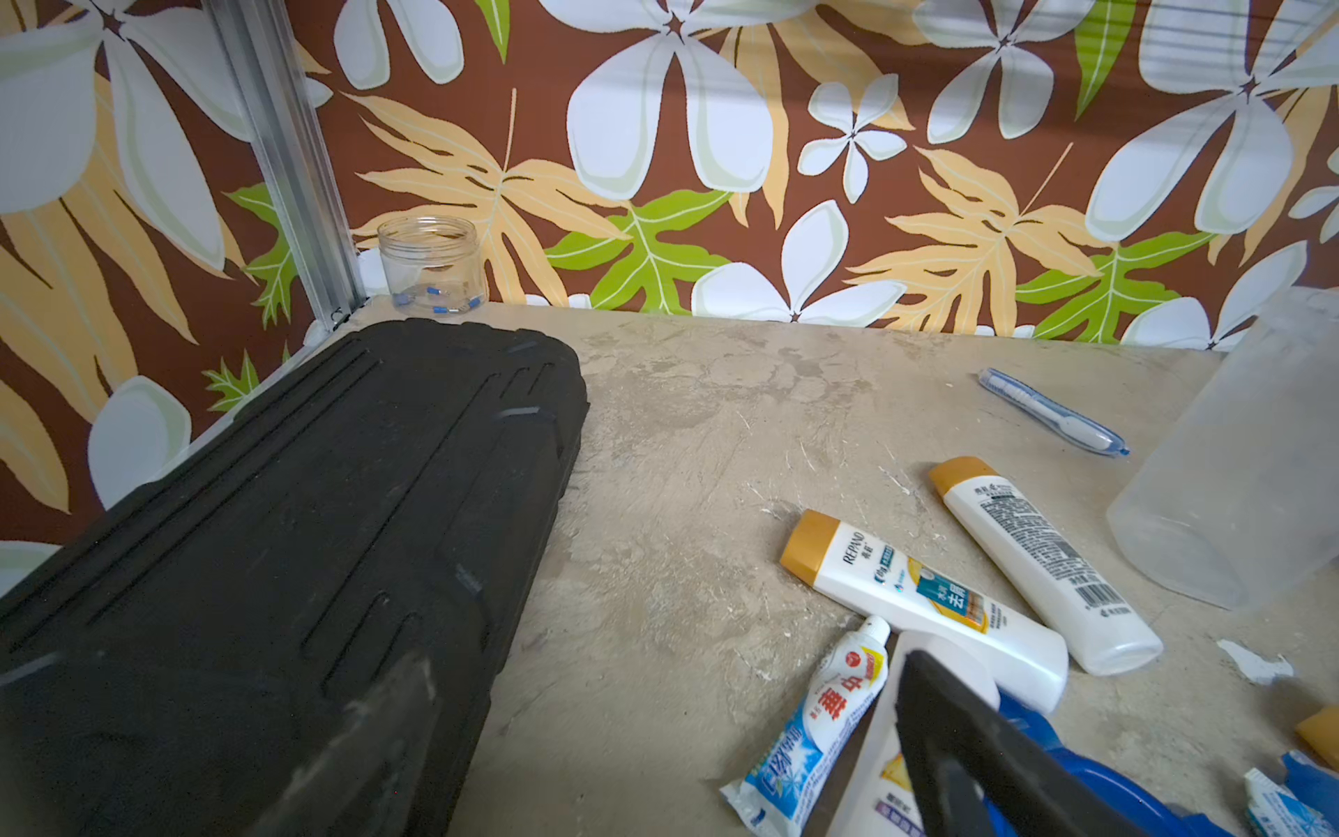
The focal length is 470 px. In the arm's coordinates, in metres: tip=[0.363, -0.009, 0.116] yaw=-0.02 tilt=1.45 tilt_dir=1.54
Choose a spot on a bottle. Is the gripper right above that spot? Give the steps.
Bottle: at (1081, 605)
Spot straight below the gripper: below the picture
Gap right in the picture ~ 0.199 m
Gap up in the picture ~ 0.082 m
Picture right, in the arm's axes = (cos(yaw), sin(yaw)) = (cos(-0.02), sin(-0.02)) = (1.000, -0.020)
Picture up, in the arm's axes = (-sin(yaw), cos(yaw)) = (0.020, 1.000)
Move = gap right * picture right + gap up * picture up = 0.199 * (1.000, -0.020) + 0.082 * (0.020, 1.000) = (0.201, 0.078) m
Target = tip + move = (0.363, -0.009) + (0.201, 0.078) = (0.564, 0.069) m
Distance to move = sqrt(0.201**2 + 0.078**2) = 0.216 m
Lined up (within 0.02 m)? 0.216 >= 0.02, so no
